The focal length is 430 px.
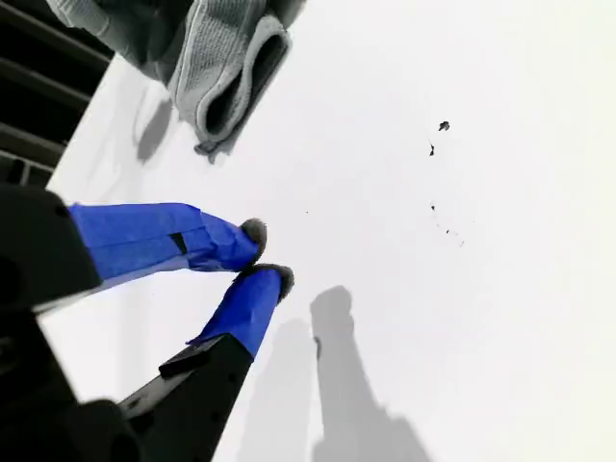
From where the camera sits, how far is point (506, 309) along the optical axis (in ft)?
0.318
